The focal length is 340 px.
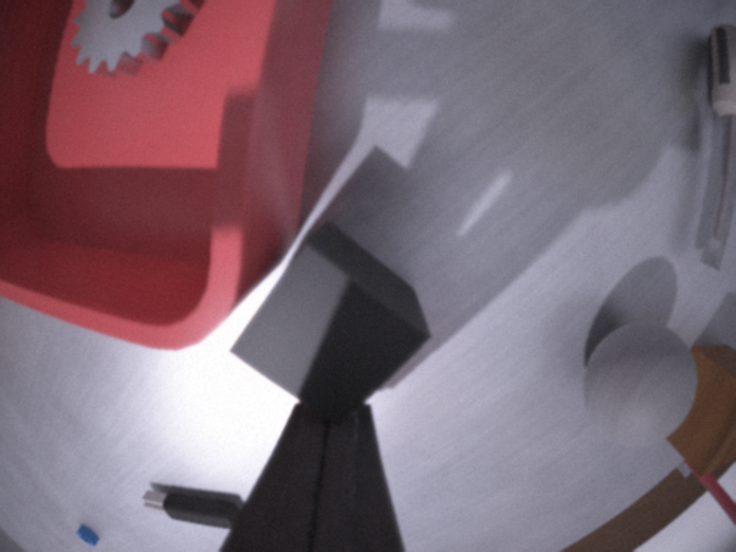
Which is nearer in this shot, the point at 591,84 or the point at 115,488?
the point at 591,84

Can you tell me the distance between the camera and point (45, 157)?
7.4 centimetres

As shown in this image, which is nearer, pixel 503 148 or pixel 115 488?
pixel 503 148

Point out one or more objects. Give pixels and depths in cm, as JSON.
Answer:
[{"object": "ball", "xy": [640, 384], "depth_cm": 6.4}, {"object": "block", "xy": [332, 327], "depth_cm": 6.1}, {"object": "gear", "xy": [127, 33], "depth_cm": 5.6}, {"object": "plug", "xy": [191, 509], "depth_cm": 11.1}, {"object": "screwdriver", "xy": [726, 168], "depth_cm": 6.4}]

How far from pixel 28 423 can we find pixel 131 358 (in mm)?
150

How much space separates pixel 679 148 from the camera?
0.243 feet

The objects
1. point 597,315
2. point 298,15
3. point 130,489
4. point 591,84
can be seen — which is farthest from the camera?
point 130,489

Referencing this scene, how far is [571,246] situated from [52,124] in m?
0.18

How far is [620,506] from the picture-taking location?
12.9cm

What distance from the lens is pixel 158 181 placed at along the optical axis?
0.08 meters

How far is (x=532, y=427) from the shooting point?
0.10 m

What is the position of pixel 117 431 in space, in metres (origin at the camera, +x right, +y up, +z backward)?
(-0.115, -0.072, -0.112)

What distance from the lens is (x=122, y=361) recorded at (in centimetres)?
10.0

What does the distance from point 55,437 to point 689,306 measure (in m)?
0.33

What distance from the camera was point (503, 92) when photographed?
7.4cm

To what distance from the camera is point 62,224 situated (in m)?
0.08

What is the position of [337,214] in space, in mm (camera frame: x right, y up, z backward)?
(-8, 16, -84)

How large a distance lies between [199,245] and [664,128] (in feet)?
0.50
